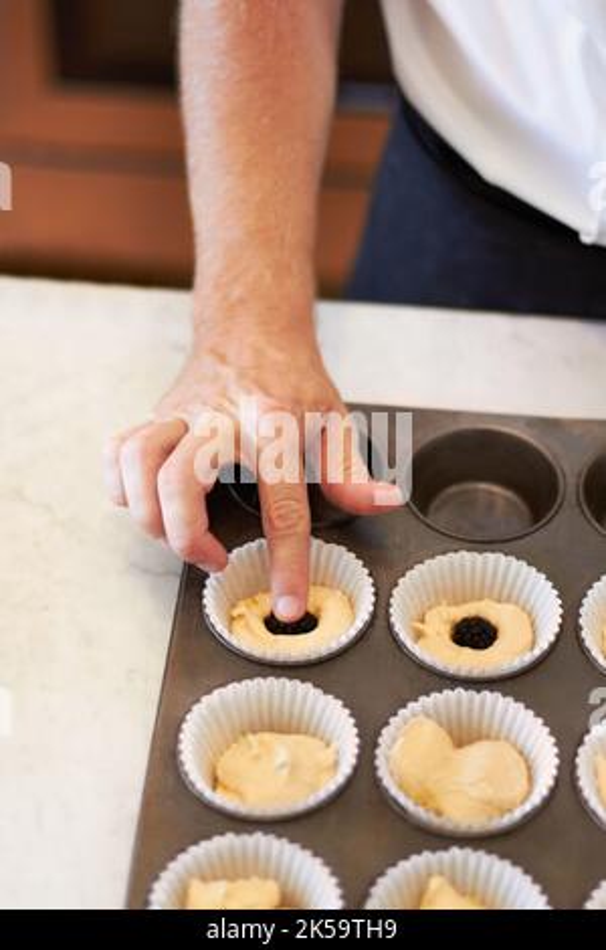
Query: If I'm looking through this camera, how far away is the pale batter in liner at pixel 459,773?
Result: roughly 75 cm
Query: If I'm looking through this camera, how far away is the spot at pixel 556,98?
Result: roughly 87 cm
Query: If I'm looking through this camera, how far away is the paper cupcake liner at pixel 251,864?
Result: roughly 72 cm
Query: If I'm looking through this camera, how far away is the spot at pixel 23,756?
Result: roughly 75 cm
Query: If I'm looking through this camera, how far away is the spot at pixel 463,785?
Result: roughly 74 cm
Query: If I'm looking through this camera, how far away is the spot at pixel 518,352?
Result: roughly 93 cm
